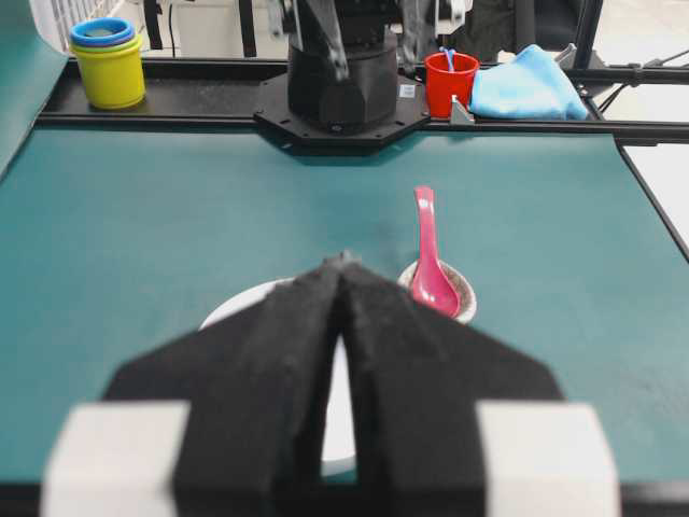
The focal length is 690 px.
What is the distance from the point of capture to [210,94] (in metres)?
0.879

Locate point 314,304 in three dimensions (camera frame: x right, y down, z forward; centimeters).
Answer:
(-0.2, 0.7, 9.7)

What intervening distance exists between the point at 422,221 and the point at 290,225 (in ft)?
0.470

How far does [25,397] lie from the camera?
18.58 inches

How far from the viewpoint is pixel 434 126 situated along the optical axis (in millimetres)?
798

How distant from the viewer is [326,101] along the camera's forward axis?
75.6 cm

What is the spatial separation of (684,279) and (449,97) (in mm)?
356

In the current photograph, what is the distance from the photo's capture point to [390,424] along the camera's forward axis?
0.208ft

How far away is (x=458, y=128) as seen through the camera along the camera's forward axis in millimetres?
799

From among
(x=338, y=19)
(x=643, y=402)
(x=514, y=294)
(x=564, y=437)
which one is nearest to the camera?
(x=564, y=437)

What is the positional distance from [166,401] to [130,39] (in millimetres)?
819

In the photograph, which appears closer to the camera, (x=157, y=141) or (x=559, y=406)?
(x=559, y=406)

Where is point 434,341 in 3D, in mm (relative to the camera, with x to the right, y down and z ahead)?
(12, 10, 79)

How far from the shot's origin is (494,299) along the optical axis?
56.0cm

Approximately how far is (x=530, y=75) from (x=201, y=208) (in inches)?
18.29

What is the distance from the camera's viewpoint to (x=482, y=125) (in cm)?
79.9

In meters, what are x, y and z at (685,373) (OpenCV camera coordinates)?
(0.256, 0.087, 0.495)

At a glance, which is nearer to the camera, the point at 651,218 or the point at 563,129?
the point at 651,218

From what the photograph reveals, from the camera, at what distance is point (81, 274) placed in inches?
22.88

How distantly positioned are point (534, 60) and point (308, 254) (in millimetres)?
466

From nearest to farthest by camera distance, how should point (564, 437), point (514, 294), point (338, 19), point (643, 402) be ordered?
point (564, 437)
point (643, 402)
point (514, 294)
point (338, 19)

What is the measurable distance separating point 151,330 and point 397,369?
1.584 ft

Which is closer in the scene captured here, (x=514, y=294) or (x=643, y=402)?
(x=643, y=402)
